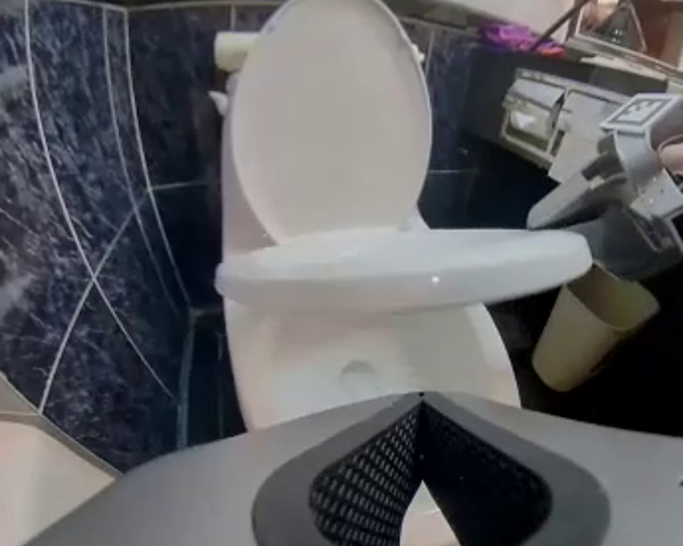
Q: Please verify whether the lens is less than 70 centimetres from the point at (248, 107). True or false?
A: True.
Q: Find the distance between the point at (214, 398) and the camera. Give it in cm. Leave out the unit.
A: 78.8
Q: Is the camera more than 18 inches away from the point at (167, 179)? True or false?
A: True.
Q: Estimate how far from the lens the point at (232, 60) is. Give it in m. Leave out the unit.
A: 0.500
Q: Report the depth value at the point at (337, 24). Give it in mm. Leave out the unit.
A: 408
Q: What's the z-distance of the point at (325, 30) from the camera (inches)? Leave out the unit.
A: 16.1
